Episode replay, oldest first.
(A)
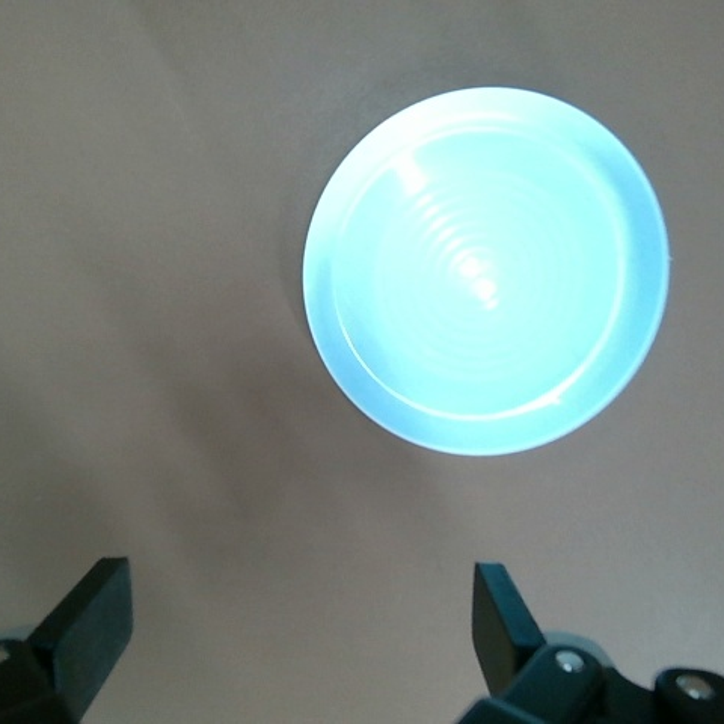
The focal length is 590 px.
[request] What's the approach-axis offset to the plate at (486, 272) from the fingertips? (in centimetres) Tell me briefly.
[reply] Approx. 15.5cm.
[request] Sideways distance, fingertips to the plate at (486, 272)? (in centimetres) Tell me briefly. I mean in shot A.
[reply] About 8.6cm to the right.
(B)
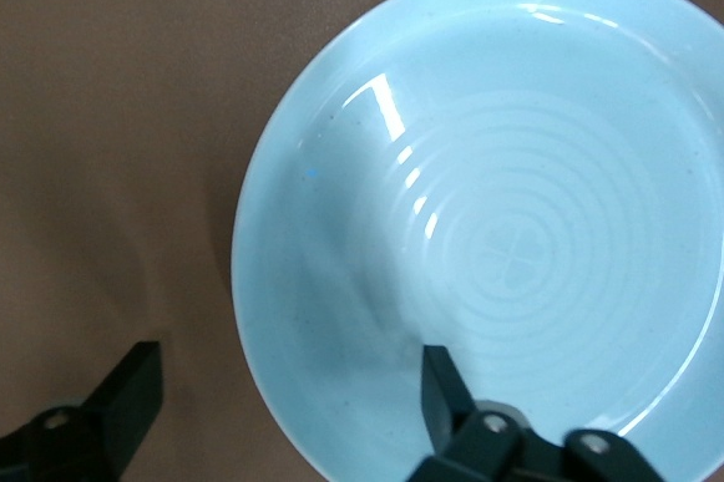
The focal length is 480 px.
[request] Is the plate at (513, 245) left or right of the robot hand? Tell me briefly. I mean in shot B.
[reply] Right for the plate at (513, 245).
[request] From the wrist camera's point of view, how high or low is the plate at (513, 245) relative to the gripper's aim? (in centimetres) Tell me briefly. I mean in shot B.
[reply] A correction of 3.9cm up.
